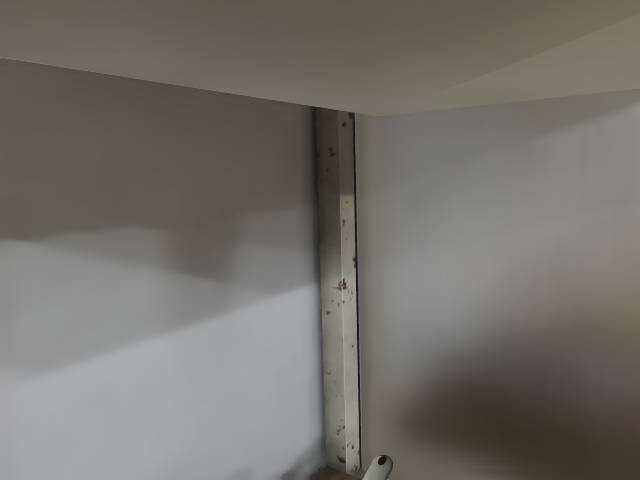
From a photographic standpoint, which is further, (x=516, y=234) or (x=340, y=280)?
(x=340, y=280)

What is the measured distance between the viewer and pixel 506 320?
61.6 cm

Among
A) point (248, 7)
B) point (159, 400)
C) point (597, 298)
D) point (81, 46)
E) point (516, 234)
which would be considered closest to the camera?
point (248, 7)

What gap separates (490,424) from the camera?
646 mm

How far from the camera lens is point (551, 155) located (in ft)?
1.839

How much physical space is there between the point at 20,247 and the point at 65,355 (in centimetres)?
9.9

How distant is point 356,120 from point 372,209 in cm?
13.2

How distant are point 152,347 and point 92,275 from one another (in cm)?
9.9

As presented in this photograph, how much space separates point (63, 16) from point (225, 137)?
440mm

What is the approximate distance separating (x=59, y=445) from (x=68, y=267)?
15.1 centimetres

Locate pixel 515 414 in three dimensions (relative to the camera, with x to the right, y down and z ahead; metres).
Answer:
(0.253, 0.226, 0.624)

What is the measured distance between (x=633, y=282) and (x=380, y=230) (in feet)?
1.039

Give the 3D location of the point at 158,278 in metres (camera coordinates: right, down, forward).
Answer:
(-0.161, 0.038, 0.479)

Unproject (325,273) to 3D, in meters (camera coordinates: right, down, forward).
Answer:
(0.008, 0.048, 0.689)

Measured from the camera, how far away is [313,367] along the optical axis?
704 mm

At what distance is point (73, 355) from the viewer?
0.414 metres

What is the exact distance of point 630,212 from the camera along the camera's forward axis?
1.713 ft

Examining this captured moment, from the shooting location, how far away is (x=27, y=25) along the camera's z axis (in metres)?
0.113

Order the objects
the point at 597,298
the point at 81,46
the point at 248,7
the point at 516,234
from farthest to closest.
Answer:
the point at 516,234
the point at 597,298
the point at 81,46
the point at 248,7

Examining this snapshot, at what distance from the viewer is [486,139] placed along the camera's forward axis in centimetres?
60.1

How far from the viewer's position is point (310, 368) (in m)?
0.698

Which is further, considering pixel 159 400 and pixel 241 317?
pixel 241 317

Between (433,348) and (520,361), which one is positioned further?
(433,348)
